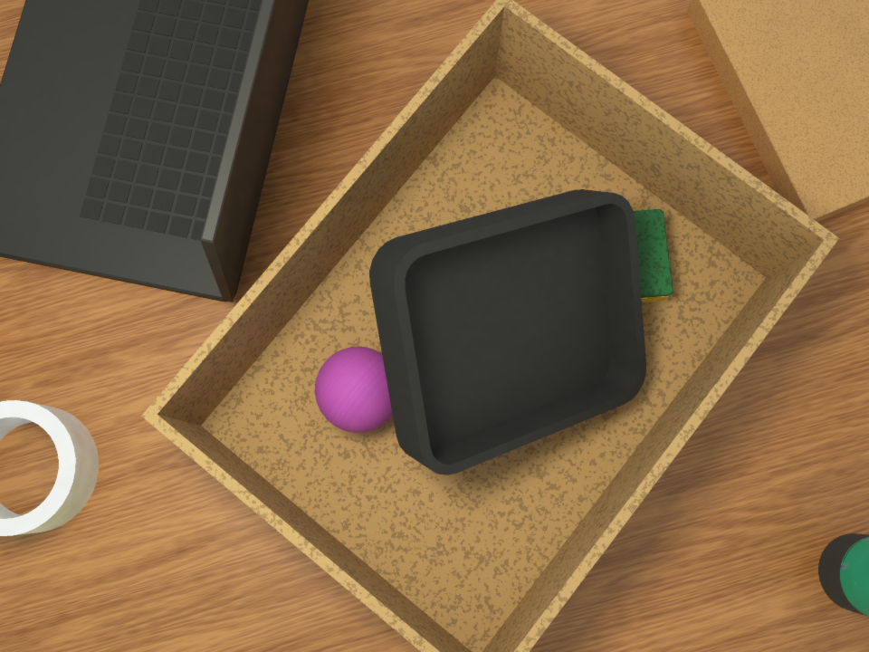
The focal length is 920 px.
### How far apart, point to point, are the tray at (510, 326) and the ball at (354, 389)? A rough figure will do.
5 in

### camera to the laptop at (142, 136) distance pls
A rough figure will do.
30 in

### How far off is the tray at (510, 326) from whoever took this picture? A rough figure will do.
27 in

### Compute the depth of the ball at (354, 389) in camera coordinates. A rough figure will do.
27 in

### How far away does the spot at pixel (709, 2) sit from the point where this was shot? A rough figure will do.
30 in

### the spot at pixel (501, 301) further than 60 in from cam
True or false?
false

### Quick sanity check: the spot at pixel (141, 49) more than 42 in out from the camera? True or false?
false

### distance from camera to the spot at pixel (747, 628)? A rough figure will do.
28 in

